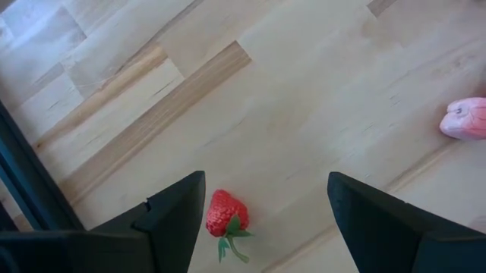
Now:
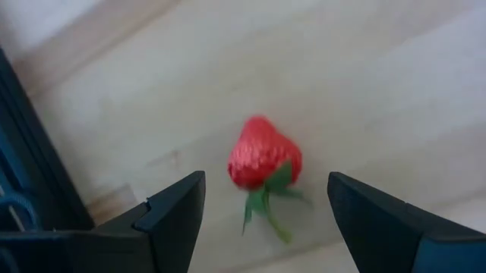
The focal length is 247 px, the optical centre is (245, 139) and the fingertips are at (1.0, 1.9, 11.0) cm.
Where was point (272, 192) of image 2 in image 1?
[233, 235]
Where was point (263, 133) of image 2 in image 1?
[222, 201]
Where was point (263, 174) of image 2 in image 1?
[224, 225]
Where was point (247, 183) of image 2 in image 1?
[217, 232]
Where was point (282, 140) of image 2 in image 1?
[233, 203]
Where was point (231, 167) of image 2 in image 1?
[207, 224]
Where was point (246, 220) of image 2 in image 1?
[221, 255]
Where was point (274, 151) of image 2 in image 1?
[228, 211]
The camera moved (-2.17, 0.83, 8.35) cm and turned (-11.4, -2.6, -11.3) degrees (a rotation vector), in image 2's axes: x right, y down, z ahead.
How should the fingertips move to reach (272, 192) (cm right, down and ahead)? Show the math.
In image 1: (233, 235)
Lens distortion: small
Without the rotation = (233, 235) rotated by (11.4, 2.6, 11.3) degrees = (232, 179)
Shift in x = 232 - 272 = -40 px
Pixels from centre = 232 - 245 = -13 px
Depth = (focal length * move right - pixels from centre * move ahead) / shift = (247 * (-2.17) - (-13) * 8.35) / (-40) = (-535.99 - (-108.55)) / (-40) = -427.44 / (-40) = 10.7 cm
Right of the camera = (x - centre x) * depth / focal length = (272 - 245) * 10.7 / 247 = 1.2 cm
Down from the camera = (y - centre y) * depth / focal length = (192 - 139) * 10.7 / 247 = 2.3 cm
From the fingertips = (right, down, depth) - fingertips = (1.2, 2.3, 10.7) - (1.0, 1.9, 11.0) = (0.2, 0.4, -0.3) cm
Would closing now pinch that exact spot? yes
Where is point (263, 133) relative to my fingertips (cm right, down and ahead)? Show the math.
In image 1: (222, 201)
Lens distortion: small
Without the rotation = (222, 201) rotated by (11.4, 2.6, 11.3) degrees = (227, 146)
Shift in x = 227 - 263 = -36 px
Pixels from centre = 227 - 245 = -18 px
Depth = (focal length * move right - pixels from centre * move ahead) / shift = (247 * (-2.17) - (-18) * 8.35) / (-36) = (-535.99 - (-150.3)) / (-36) = -385.69 / (-36) = 10.7 cm
Right of the camera = (x - centre x) * depth / focal length = (263 - 245) * 10.7 / 247 = 0.8 cm
Down from the camera = (y - centre y) * depth / focal length = (133 - 139) * 10.7 / 247 = -0.3 cm
From the fingertips = (right, down, depth) - fingertips = (0.8, -0.3, 10.7) - (1.0, 1.9, 11.0) = (-0.2, -2.2, -0.3) cm
Would closing now pinch that exact spot? no
